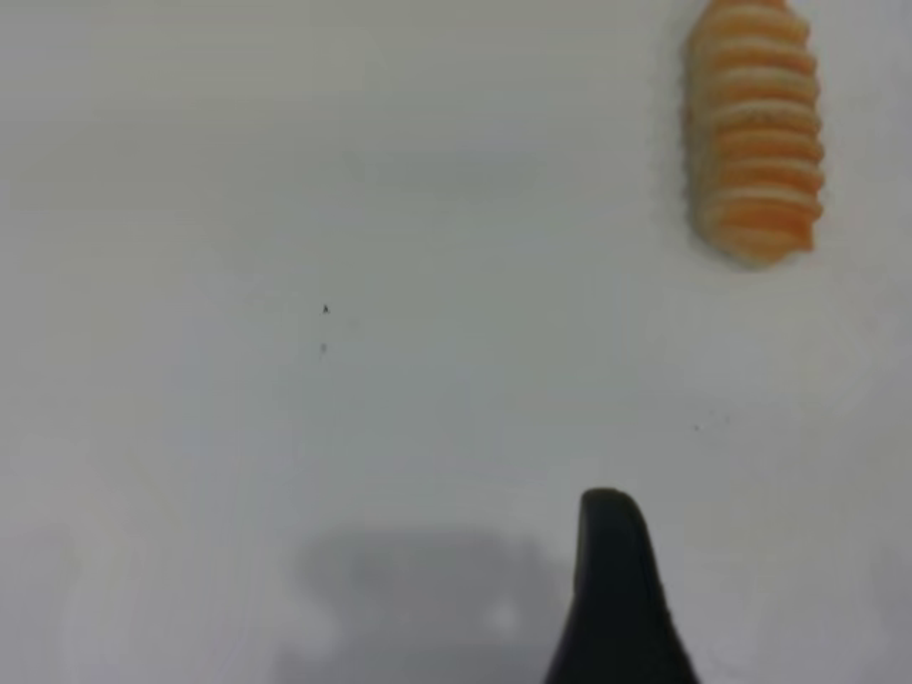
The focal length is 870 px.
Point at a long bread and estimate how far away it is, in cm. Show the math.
Position in the image: (755, 128)
Endpoints: (684, 133), (820, 133)
Apparent span = 820 - 684 = 136 px
Real span: about 6.7 cm
Depth = focal length * real span / apparent span = 870 * 6.7 / 136 = 42.9 cm
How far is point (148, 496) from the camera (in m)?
0.42
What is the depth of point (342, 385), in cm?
43.7
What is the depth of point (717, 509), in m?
0.42
